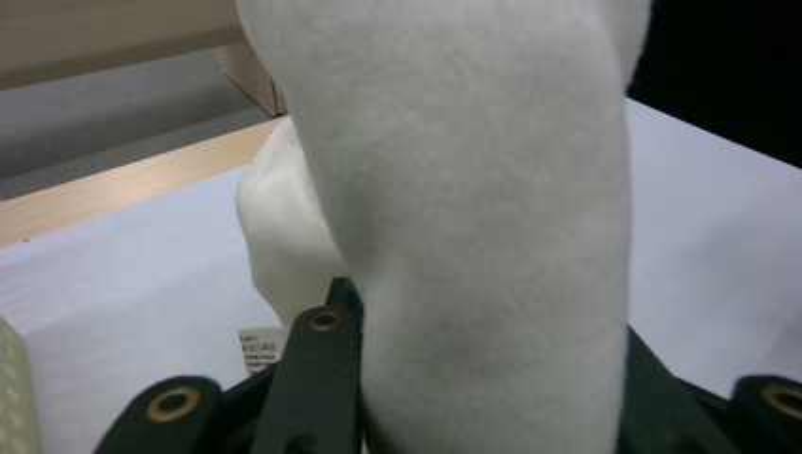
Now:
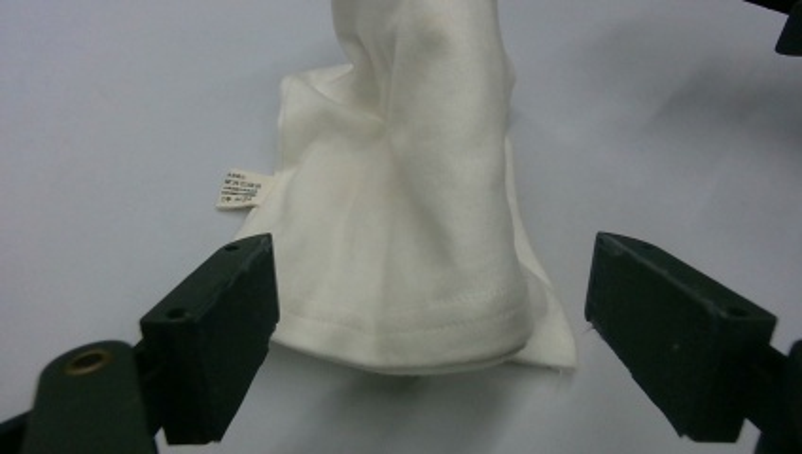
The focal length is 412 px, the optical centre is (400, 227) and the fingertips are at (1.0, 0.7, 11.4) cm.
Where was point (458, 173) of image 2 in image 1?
out of view
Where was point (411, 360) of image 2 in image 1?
out of view
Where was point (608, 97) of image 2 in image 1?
[717, 321]
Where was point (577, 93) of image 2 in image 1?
[684, 314]
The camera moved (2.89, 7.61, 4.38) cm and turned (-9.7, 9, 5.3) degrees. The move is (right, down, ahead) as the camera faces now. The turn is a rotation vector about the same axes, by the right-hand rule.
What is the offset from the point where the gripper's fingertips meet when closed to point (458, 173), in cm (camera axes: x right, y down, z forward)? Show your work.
In image 1: out of view, so can't triangulate
Estimated depth ≈ 12.2 cm
Right of the camera = (x - centre x) * depth / focal length = (458 - 400) * 12.2 / 412 = 1.7 cm
Down from the camera = (y - centre y) * depth / focal length = (173 - 227) * 12.2 / 412 = -1.6 cm
From the fingertips = (right, down, depth) - fingertips = (1.7, -1.6, 12.2) - (1.0, 0.7, 11.4) = (0.7, -2.3, 0.8) cm
Between the fingers? no
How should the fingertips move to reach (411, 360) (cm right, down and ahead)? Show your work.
In image 1: out of view, so can't triangulate
Estimated depth ≈ 11.9 cm
Right of the camera = (x - centre x) * depth / focal length = (411 - 400) * 11.9 / 412 = 0.3 cm
Down from the camera = (y - centre y) * depth / focal length = (360 - 227) * 11.9 / 412 = 3.8 cm
From the fingertips = (right, down, depth) - fingertips = (0.3, 3.8, 11.9) - (1.0, 0.7, 11.4) = (-0.7, 3.1, 0.5) cm
Between the fingers? no
